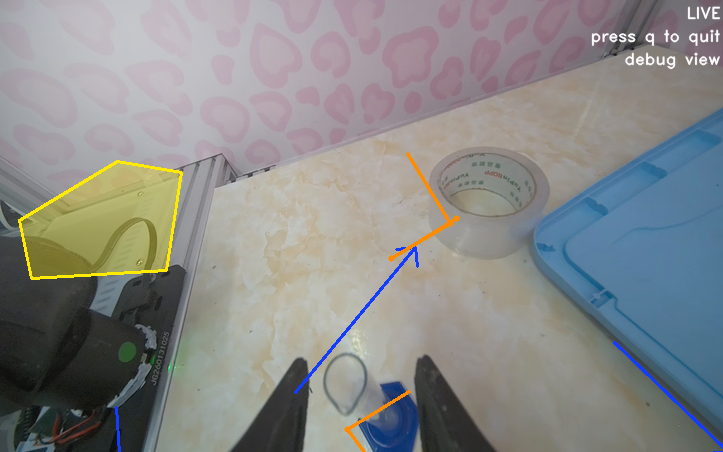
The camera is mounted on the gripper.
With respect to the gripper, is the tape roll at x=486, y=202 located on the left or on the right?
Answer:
right
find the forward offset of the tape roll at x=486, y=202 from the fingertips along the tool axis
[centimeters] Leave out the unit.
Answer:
19.1
